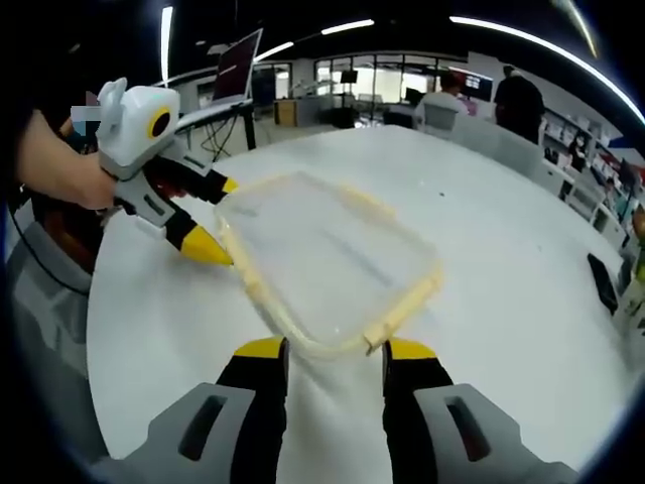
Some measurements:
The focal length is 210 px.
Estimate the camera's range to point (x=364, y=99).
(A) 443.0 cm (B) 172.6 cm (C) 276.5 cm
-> (A)
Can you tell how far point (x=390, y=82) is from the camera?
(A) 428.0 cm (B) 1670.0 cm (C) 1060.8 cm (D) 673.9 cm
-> (A)
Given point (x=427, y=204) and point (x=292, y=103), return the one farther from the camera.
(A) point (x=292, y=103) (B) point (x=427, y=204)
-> (A)
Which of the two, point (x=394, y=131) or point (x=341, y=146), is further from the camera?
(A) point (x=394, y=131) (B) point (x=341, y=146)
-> (A)
